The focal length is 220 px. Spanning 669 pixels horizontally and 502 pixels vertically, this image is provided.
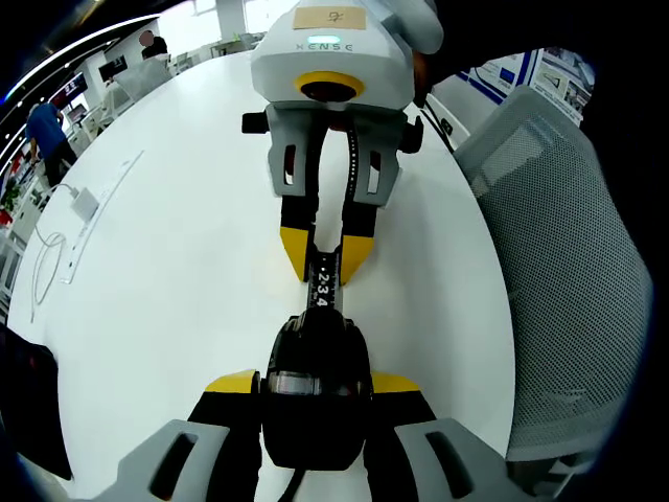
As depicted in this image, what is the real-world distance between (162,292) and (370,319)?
191 mm

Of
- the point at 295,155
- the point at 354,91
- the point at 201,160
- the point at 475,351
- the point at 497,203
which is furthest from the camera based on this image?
the point at 201,160

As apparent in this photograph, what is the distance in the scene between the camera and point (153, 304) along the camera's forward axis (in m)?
0.167

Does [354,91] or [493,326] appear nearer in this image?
[354,91]

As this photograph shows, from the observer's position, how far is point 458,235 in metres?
0.207

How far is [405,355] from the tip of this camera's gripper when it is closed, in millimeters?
74

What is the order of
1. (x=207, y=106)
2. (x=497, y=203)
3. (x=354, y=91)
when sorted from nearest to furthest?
(x=354, y=91), (x=497, y=203), (x=207, y=106)

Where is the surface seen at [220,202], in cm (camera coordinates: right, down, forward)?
(-11.1, -7.0, 22.1)

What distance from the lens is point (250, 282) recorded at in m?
0.180

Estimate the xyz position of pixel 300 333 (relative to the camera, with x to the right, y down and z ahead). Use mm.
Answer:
(-9, 29, 91)

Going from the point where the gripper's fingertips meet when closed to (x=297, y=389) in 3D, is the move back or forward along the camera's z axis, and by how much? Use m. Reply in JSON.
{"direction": "back", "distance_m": 0.044}

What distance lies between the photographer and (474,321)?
0.543 feet

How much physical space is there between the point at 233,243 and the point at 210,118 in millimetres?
332

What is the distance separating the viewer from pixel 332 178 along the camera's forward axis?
0.238 m

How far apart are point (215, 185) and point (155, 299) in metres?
0.148

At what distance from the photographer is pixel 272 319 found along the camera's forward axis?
167mm

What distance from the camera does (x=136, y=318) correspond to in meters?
0.159

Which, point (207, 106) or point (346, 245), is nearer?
point (346, 245)

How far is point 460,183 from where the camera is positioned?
0.249m

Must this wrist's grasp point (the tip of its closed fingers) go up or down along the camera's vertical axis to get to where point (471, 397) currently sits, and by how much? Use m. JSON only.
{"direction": "down", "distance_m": 0.057}

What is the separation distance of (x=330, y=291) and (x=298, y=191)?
3.00 inches

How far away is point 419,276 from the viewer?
0.607ft

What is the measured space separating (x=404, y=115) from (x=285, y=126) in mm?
75

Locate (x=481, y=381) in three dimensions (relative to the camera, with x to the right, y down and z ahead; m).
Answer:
(0.144, 0.104, 0.140)

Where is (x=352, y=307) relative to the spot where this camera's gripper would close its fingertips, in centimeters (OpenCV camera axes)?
(2.2, -2.5, 5.7)

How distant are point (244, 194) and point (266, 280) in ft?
0.358
